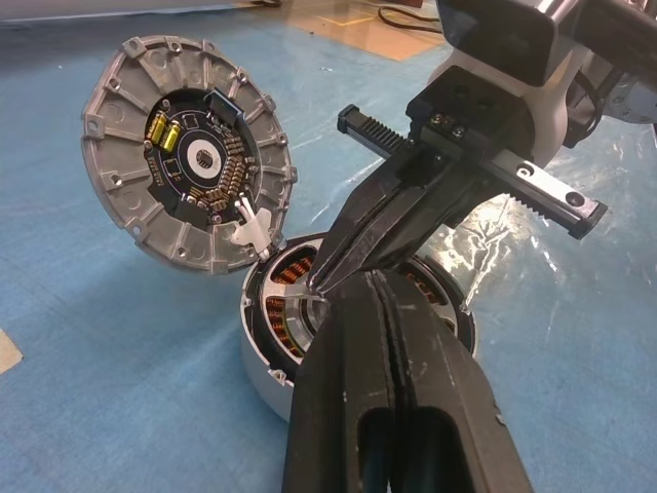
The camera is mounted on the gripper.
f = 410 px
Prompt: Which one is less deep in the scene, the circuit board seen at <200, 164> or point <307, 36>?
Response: The circuit board seen at <200, 164>

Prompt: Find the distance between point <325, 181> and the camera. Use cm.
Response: Roughly 29 cm

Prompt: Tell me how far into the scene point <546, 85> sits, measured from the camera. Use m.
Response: Roughly 0.14 m

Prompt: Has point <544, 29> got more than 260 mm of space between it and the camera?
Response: No

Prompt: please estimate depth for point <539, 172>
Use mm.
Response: Roughly 142 mm

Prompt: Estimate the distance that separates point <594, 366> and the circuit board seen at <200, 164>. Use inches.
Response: Roughly 8 in

